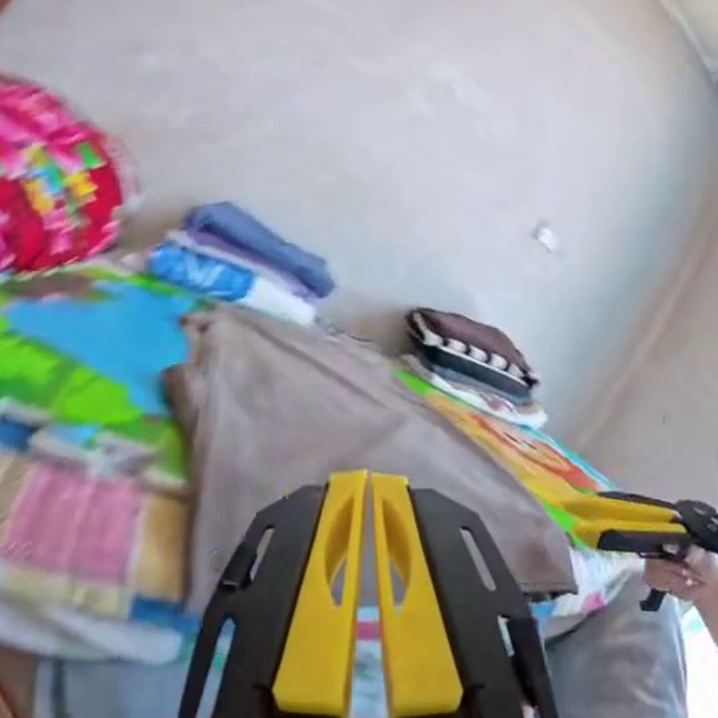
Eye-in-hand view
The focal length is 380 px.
**Question:** Estimate how far from the lens the spot at pixel (595,575) is. In cm, please. A rough figure will do.
**Answer:** 44 cm.

**Question:** Let me know the depth of the spot at pixel (498,473). In cm, please. A rough figure will do.
**Answer:** 50 cm.

**Question:** Which is the more distant of the spot at pixel (605,433) and the spot at pixel (256,300)?
**Answer:** The spot at pixel (605,433).

**Question:** How much distance separates the camera from the spot at pixel (649,397)? In cm, please. A rough figure will do.
**Answer:** 184 cm.

**Question:** Depth to the spot at pixel (599,711), please. In cm, please. A rough figure will do.
**Answer:** 29 cm.

**Question:** Work out how far the spot at pixel (595,575) is from the spot at pixel (498,473). In cm, please. A rough figure will do.
**Answer:** 24 cm.

**Question:** Give me the depth of the spot at pixel (515,172). In cm, please. A rough figure will do.
**Answer:** 139 cm.

